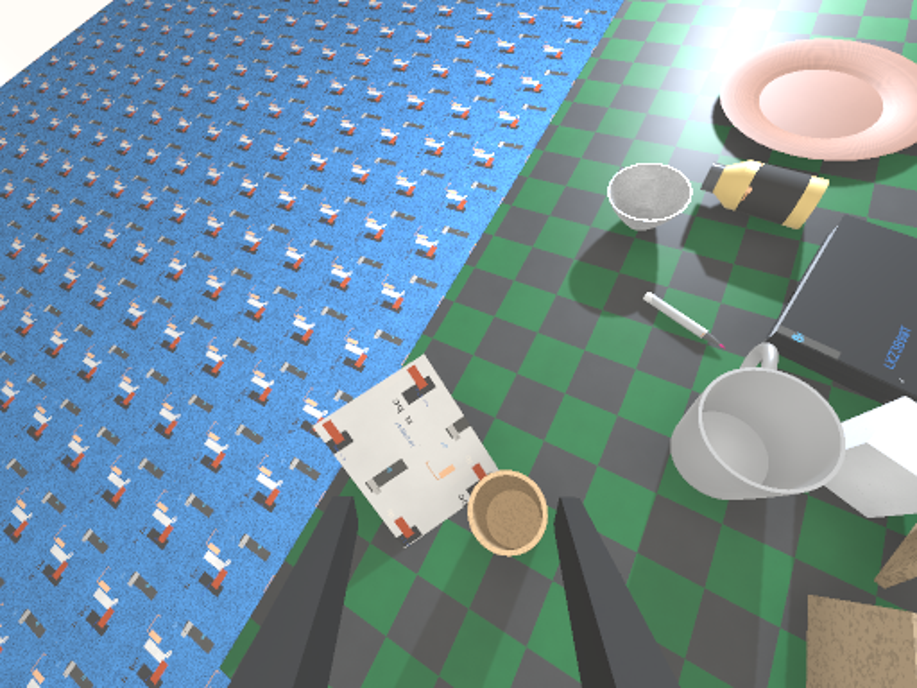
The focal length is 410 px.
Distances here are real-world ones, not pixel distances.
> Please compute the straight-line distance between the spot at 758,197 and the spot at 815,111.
20 cm
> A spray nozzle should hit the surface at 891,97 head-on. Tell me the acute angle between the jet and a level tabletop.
72 degrees
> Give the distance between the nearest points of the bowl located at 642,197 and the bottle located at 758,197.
3 cm
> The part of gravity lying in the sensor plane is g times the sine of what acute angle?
28 degrees
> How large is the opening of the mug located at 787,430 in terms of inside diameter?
8 cm
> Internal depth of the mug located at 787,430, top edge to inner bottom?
9 cm
